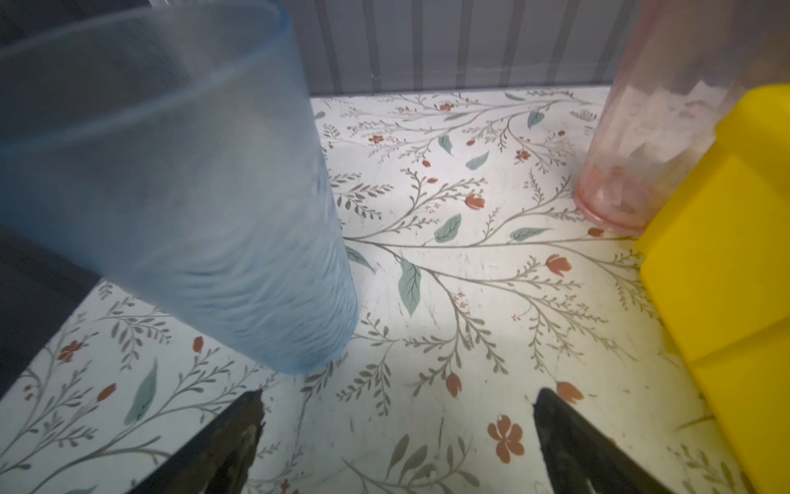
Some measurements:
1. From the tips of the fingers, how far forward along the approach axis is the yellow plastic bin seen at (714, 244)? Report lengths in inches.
Approximately 2.0 inches
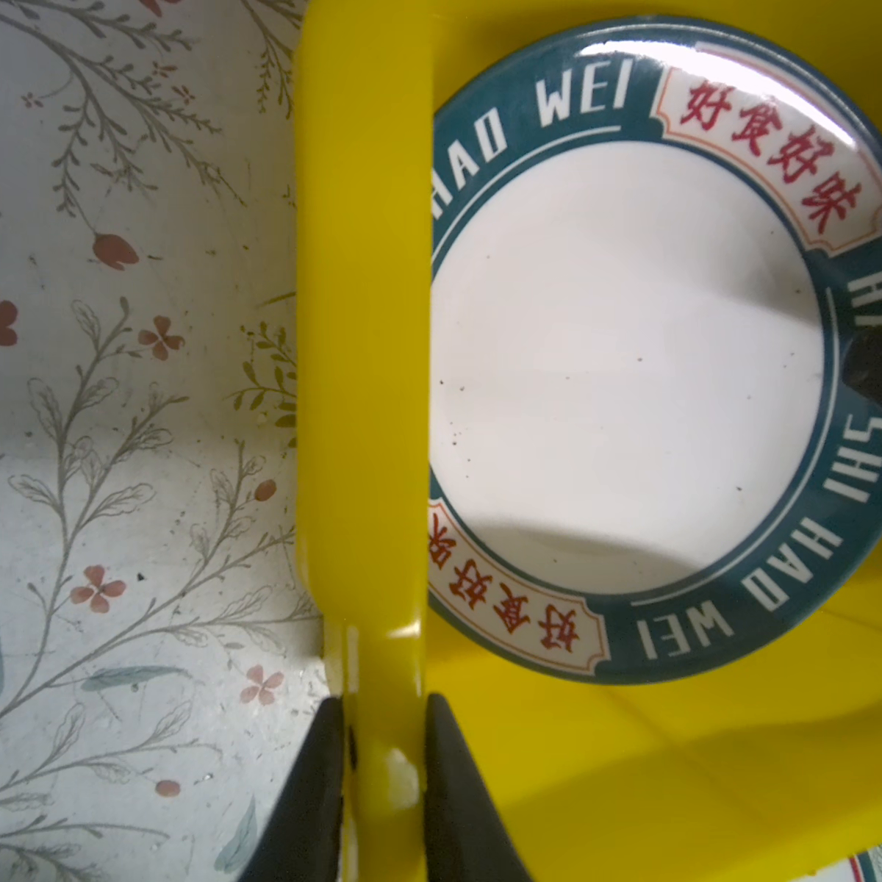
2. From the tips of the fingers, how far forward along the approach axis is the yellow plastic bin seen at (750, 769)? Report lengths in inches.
Approximately 0.9 inches
